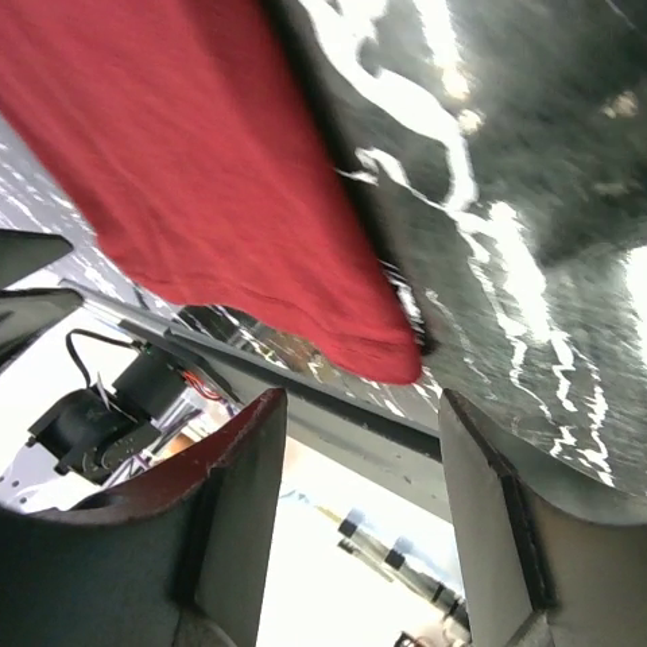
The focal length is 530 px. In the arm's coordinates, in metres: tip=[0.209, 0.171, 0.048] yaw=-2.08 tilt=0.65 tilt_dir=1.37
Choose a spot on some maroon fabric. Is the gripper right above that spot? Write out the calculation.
Maroon fabric: at (161, 108)
Spot straight below the gripper: (438, 298)
Gap right in the picture: about -0.099 m
Gap up in the picture: about 0.033 m
Picture right, in the arm's axes = (cos(yaw), sin(yaw)) = (cos(-2.08), sin(-2.08)) = (-0.487, -0.873)
Picture up, in the arm's axes = (-sin(yaw), cos(yaw)) = (0.873, -0.487)
Move = gap right * picture right + gap up * picture up = -0.099 * (-0.487, -0.873) + 0.033 * (0.873, -0.487) = (0.077, 0.070) m
Target = tip + move = (0.209, 0.171) + (0.077, 0.070) = (0.286, 0.241) m
Length of the move = sqrt(0.077^2 + 0.070^2) = 0.104 m
Lined up (within 0.02 m)? 0.104 >= 0.02, so no
